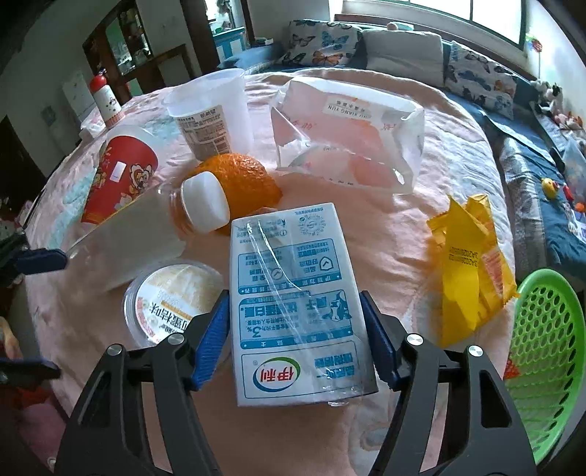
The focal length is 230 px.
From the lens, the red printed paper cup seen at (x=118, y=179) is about 17.0 centimeters away.
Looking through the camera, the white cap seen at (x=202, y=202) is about 12.7 centimeters away.
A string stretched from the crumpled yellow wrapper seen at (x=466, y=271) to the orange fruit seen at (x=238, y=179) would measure 17.0 centimeters.
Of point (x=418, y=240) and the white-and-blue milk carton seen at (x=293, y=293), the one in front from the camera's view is the white-and-blue milk carton seen at (x=293, y=293).
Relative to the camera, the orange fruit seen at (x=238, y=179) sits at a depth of 17.1 centimeters.
